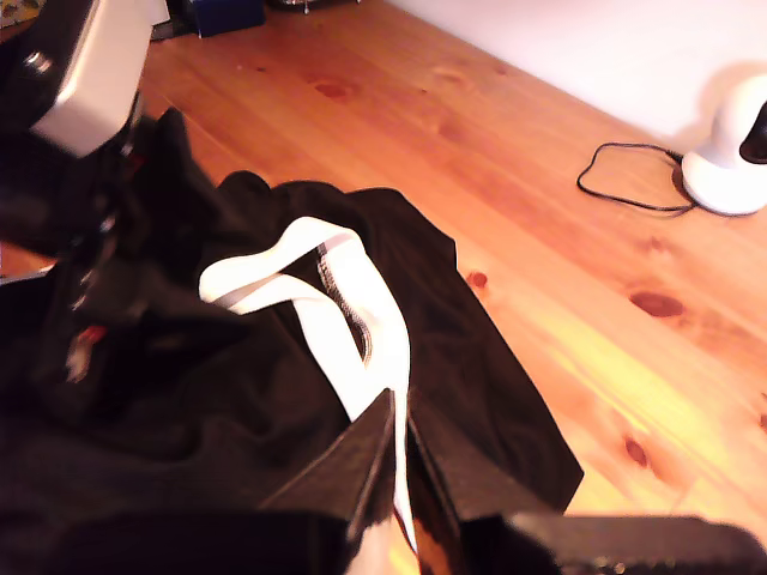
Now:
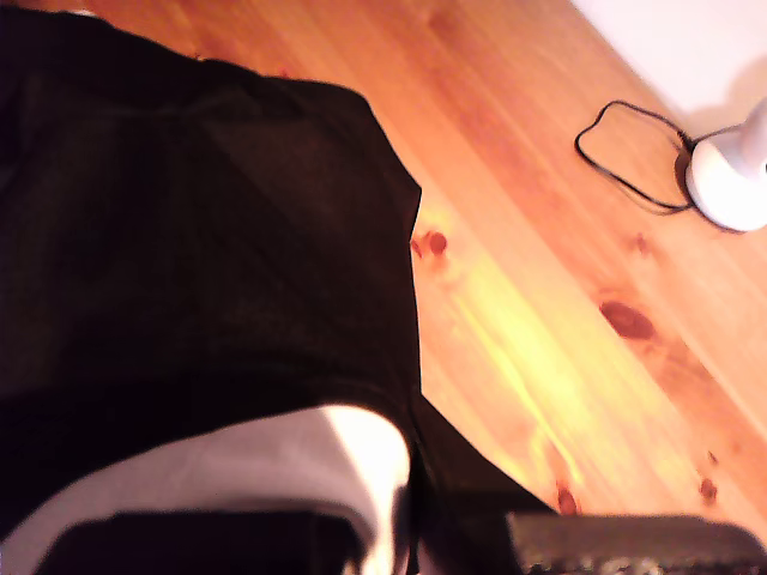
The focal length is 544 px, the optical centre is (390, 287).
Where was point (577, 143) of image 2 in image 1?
[578, 183]
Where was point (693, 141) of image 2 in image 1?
[681, 156]
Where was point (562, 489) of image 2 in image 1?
[628, 440]
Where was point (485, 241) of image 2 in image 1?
[518, 270]
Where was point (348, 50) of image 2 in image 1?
[382, 166]
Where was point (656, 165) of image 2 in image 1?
[654, 182]
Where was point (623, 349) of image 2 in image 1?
[659, 326]
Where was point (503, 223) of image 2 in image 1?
[530, 254]
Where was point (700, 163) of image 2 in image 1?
[689, 169]
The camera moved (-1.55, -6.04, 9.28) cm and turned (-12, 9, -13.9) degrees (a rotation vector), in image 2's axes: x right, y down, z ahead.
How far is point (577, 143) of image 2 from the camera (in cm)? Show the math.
Match in image 1: (578, 183)
Lens distortion: small
Corrected for the turn = (578, 183) rotated by (12, -9, 13.9) degrees = (528, 107)
Parallax in x = 528 − 577 = -49 px
Pixels from centre = 528 − 390 = 138 px
Depth = (focal length × move right − pixels from centre × move ahead) ÷ parallax = (544 × (-1.55) − 138 × 9.28) ÷ (-49) = (-843.2 − 1280.64) ÷ (-49) = -2123.84 ÷ (-49) = 43.3 cm
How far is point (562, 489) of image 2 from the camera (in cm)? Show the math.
Match in image 1: (628, 440)
Lens distortion: small
Corrected for the turn = (628, 440) rotated by (12, -9, 13.9) degrees = (499, 356)
Parallax in y = 356 − 489 = -133 px
Pixels from centre = 356 − 287 = 69 px
Depth = (focal length × move down − pixels from centre × move ahead) ÷ parallax = (544 × (-6.04) − 69 × 9.28) ÷ (-133) = (-3285.76 − 640.32) ÷ (-133) = -3926.08 ÷ (-133) = 29.5 cm
